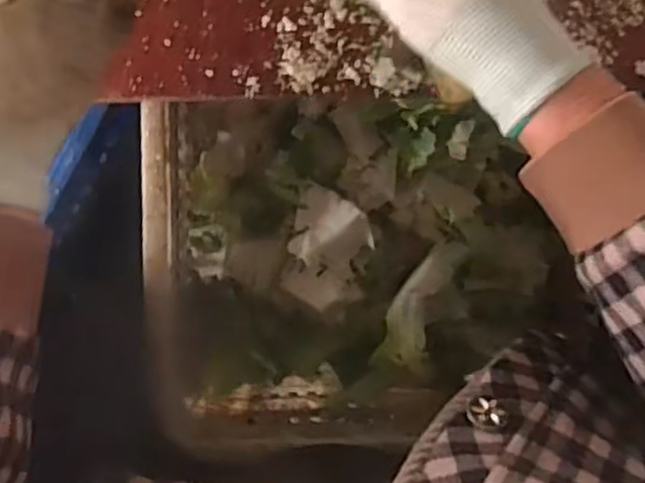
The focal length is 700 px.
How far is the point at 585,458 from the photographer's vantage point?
29.4 cm

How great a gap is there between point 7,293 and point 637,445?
28.7cm

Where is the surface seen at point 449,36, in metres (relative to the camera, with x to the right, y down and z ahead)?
(0.057, -0.093, 0.308)

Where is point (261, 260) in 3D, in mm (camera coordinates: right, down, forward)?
(-50, 13, 567)

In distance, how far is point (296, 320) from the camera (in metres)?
0.591

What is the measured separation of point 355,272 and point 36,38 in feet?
1.047

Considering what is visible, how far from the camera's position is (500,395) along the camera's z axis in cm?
31.0

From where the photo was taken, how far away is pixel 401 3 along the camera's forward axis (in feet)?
1.022

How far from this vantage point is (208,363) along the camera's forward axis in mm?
600

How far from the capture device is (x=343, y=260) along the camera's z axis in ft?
1.777

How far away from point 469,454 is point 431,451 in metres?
0.015

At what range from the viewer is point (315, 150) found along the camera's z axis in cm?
58.0

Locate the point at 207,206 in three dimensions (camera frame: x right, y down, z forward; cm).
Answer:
(-9.7, -3.1, 57.9)

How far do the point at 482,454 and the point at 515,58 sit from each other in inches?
6.47

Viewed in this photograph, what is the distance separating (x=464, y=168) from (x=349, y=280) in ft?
0.424

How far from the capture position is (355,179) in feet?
1.874

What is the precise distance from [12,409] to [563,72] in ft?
0.925

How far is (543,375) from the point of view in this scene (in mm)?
327
